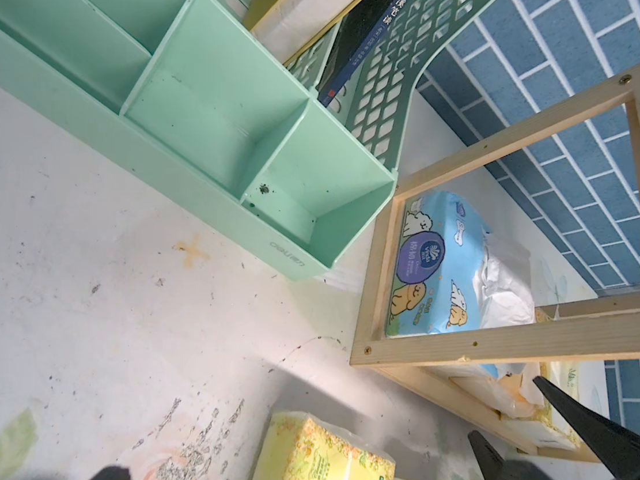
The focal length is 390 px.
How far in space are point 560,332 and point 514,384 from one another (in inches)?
6.82

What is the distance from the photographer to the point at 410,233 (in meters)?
0.362

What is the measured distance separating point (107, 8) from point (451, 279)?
29.4cm

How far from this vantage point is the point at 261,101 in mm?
252

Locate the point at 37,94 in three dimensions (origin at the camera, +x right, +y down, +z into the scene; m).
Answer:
(-0.152, -0.073, 0.209)

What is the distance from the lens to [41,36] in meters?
0.215

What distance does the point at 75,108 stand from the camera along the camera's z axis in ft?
0.693

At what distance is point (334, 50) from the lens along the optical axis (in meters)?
0.338

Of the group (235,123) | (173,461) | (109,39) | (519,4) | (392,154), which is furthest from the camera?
(519,4)

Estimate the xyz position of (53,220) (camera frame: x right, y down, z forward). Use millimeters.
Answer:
(-150, -10, 216)

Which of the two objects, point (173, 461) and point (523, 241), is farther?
point (523, 241)

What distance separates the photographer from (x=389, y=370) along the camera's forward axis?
327mm

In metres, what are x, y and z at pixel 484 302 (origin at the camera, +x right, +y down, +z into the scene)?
(0.143, 0.052, 0.338)

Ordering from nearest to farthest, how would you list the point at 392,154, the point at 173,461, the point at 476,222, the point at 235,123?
the point at 173,461 < the point at 235,123 < the point at 392,154 < the point at 476,222

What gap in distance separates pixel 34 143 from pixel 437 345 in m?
0.279

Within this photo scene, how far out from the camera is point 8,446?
18.2cm

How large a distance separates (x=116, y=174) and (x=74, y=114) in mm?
40

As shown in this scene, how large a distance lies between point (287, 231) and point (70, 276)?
0.505 ft

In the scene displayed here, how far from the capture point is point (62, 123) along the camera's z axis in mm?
224

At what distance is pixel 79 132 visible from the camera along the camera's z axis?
22.7 cm

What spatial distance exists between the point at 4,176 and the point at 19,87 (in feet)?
0.149

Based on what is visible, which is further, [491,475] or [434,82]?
[434,82]

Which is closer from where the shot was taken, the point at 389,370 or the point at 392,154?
the point at 392,154
